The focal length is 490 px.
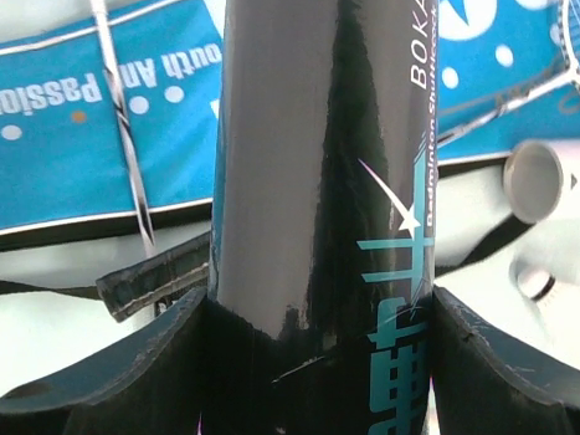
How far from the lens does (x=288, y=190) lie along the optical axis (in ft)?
0.38

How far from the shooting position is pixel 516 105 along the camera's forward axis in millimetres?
393

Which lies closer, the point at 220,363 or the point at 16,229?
the point at 220,363

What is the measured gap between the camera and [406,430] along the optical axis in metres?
0.12

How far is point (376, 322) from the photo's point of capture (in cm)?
11.3

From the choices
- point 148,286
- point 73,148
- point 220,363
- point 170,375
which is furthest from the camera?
point 73,148

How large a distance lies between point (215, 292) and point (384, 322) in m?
0.04

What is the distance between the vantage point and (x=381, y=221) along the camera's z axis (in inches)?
4.52

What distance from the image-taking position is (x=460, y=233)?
397 millimetres

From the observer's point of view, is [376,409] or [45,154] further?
[45,154]

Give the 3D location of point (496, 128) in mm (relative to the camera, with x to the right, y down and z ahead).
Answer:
(172, -74, 394)

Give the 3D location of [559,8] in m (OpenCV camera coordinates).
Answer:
(0.240, -0.186, 0.419)

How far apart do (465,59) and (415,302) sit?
0.34 m

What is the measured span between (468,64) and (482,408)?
372 millimetres

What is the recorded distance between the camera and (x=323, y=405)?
0.360 ft

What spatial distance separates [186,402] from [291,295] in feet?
0.11

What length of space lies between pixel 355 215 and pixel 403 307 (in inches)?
1.02

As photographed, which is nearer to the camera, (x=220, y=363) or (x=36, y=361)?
(x=220, y=363)

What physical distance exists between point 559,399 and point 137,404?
0.07 meters

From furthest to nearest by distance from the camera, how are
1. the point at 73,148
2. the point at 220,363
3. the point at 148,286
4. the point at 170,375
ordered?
1. the point at 73,148
2. the point at 148,286
3. the point at 220,363
4. the point at 170,375

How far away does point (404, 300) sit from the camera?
0.384ft

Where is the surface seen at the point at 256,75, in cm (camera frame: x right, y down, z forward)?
(-0.8, -3.5, 12.2)

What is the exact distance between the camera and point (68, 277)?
31.9cm
